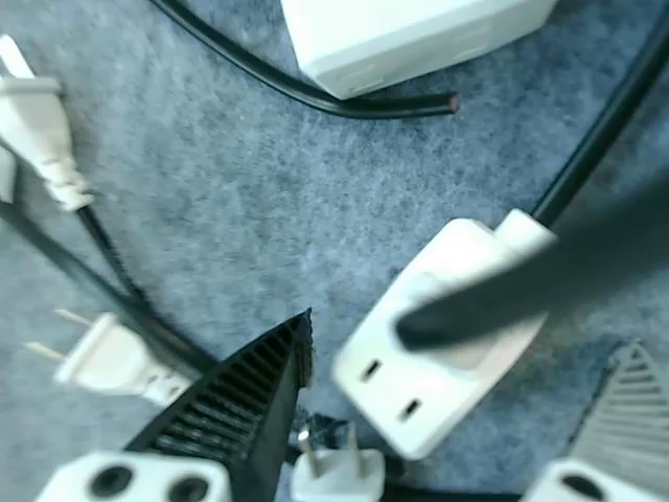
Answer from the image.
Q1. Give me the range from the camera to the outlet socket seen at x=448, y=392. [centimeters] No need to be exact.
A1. 11 cm

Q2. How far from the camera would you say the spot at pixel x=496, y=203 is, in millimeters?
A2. 116 mm

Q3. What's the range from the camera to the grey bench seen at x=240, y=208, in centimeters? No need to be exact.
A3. 15 cm

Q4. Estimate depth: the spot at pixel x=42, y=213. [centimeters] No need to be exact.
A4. 18 cm

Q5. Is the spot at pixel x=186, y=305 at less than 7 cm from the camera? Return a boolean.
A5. false

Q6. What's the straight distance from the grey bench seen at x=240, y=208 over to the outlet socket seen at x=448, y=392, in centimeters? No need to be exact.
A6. 8 cm

